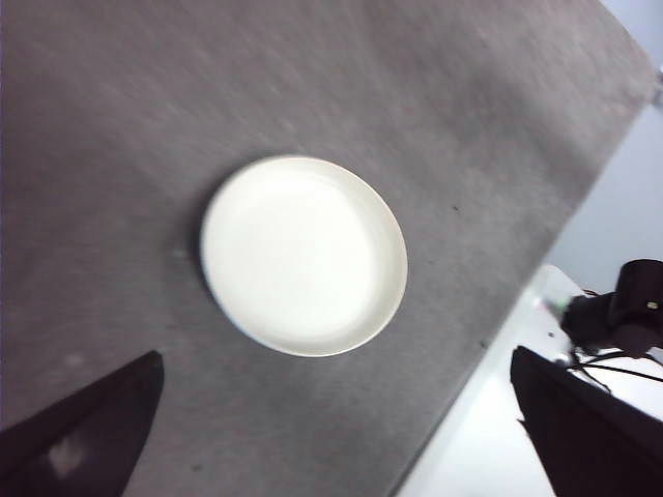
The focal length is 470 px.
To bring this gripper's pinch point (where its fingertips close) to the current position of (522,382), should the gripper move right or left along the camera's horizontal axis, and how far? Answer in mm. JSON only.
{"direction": "right", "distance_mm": 43}

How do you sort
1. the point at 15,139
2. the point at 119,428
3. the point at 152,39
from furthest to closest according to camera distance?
the point at 152,39
the point at 15,139
the point at 119,428

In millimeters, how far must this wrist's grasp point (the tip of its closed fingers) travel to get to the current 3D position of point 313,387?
348

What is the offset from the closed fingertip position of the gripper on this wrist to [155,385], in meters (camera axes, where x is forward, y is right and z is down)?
(-0.005, -0.047, 0.005)

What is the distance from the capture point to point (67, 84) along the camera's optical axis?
0.453m

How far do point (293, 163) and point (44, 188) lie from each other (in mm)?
229

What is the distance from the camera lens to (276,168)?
1.580 ft

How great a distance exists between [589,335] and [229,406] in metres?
0.395

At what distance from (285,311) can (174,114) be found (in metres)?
0.231

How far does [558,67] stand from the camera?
2.287 ft

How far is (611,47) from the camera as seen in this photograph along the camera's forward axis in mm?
755

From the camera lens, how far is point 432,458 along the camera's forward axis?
47.7cm

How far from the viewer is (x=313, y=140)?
53.0 centimetres

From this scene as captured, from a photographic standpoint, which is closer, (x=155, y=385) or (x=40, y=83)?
(x=155, y=385)

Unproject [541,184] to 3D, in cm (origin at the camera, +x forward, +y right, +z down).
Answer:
(62.5, 26.7, -8.5)

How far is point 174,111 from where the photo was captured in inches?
18.99

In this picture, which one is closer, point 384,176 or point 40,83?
point 40,83

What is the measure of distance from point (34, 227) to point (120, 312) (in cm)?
10.4

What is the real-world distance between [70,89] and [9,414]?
0.295 m

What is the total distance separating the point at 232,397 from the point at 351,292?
0.502 feet

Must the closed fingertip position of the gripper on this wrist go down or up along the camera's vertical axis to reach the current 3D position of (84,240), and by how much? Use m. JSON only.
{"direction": "up", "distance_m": 0.037}

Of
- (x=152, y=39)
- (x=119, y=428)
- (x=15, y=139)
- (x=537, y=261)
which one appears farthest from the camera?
(x=537, y=261)

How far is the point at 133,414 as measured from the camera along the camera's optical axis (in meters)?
0.106

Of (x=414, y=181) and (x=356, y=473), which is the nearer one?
(x=356, y=473)

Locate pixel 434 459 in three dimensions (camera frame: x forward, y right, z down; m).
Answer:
(0.477, 0.096, 0.213)

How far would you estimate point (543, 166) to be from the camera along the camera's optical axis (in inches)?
25.01

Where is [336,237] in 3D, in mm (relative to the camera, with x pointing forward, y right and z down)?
(497, -3, -12)
